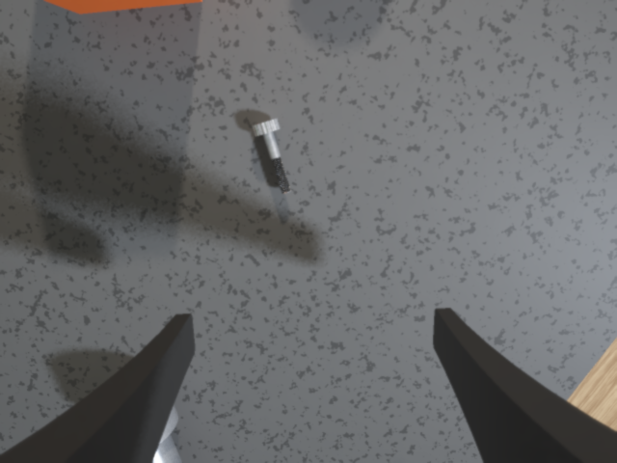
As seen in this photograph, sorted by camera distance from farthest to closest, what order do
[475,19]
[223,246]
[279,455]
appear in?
[279,455]
[223,246]
[475,19]

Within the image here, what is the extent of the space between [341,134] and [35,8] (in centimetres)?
11.8

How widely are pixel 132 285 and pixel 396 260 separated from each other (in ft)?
0.359

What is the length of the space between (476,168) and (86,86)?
15.0 cm

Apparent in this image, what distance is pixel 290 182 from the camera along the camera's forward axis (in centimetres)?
18.2

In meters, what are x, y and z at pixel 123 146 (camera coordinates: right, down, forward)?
(-0.071, -0.033, 0.179)

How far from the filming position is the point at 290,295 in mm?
194

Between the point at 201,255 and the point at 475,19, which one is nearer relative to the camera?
the point at 475,19

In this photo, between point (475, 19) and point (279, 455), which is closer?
point (475, 19)

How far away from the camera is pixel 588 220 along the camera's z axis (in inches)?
7.27

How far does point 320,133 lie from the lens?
17.7 cm

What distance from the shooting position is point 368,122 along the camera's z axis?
176mm

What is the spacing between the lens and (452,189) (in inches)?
7.16

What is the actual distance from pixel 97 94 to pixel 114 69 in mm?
11

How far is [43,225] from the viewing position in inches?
7.38

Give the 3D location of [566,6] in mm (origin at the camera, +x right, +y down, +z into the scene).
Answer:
(91, -79, 164)

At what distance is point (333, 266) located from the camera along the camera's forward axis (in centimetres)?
19.1
